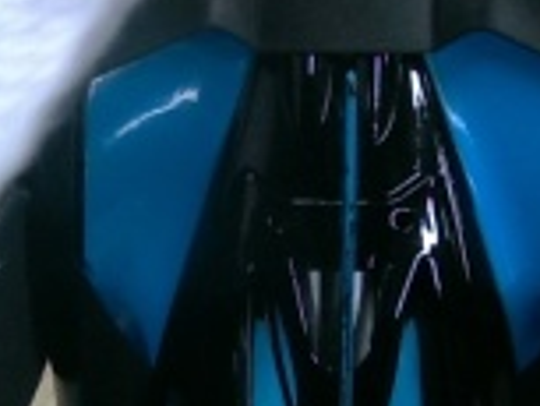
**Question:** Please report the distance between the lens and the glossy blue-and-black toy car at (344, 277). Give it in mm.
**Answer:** 78

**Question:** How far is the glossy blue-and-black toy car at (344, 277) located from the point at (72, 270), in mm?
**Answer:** 27

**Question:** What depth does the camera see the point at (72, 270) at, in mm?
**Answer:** 78

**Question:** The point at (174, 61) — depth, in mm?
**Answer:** 72

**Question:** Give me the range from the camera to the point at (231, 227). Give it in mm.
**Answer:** 77

